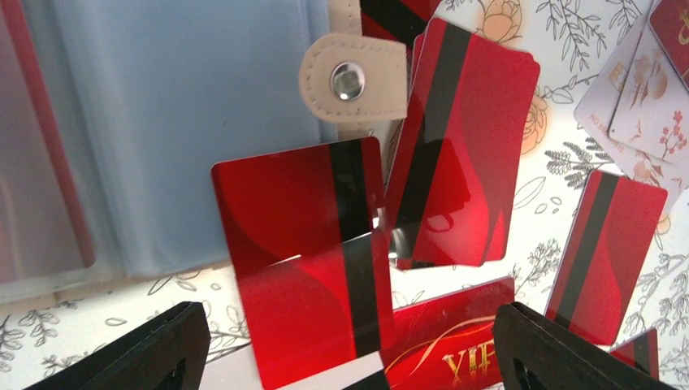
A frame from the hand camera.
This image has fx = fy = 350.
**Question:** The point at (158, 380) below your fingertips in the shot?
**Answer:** Yes.

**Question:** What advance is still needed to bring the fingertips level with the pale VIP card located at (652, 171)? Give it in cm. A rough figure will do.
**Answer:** About 9 centimeters.

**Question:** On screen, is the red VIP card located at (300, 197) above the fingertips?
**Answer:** Yes.

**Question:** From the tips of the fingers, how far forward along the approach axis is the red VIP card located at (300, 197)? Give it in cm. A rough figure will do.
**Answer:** About 3 centimeters.

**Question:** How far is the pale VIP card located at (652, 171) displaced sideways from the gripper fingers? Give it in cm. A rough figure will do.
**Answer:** 15 centimeters to the right.

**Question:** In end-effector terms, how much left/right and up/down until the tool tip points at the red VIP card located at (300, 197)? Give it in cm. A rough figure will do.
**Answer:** 2 centimeters to the left and 2 centimeters up.

